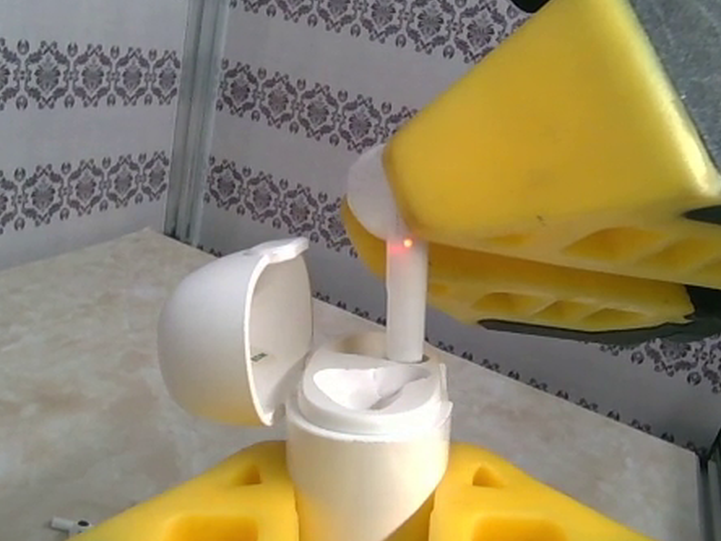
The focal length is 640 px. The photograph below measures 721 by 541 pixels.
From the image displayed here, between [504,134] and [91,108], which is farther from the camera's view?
[91,108]

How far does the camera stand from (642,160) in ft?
0.245

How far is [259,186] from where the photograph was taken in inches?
34.06

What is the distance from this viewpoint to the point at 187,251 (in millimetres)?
828

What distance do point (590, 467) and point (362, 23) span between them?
53.6 cm

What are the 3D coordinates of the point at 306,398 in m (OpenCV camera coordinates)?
(-0.007, 0.015, 0.077)

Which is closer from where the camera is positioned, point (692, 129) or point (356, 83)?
point (692, 129)

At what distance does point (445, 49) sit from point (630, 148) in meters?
0.679

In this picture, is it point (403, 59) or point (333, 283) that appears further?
point (333, 283)

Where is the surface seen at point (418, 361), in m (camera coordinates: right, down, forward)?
(0.008, 0.013, 0.089)

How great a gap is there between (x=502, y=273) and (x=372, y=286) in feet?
2.379

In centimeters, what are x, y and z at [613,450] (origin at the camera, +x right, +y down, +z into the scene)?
(23.7, 16.9, 60.2)

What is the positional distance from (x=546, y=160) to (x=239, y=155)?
0.821 m

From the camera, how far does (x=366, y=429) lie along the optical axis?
0.073 m

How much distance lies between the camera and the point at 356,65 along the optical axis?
76.1 cm

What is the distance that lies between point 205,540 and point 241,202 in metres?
0.835

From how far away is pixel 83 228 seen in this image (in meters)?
0.779

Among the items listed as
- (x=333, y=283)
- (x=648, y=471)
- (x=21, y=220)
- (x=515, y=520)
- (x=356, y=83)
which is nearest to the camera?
(x=515, y=520)

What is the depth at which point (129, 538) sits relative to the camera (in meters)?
0.066

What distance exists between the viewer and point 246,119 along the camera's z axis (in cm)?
84.8

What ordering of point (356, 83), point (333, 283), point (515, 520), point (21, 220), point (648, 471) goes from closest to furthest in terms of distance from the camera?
point (515, 520), point (648, 471), point (21, 220), point (356, 83), point (333, 283)

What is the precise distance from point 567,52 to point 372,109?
27.89 inches

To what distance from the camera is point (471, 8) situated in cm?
68.7
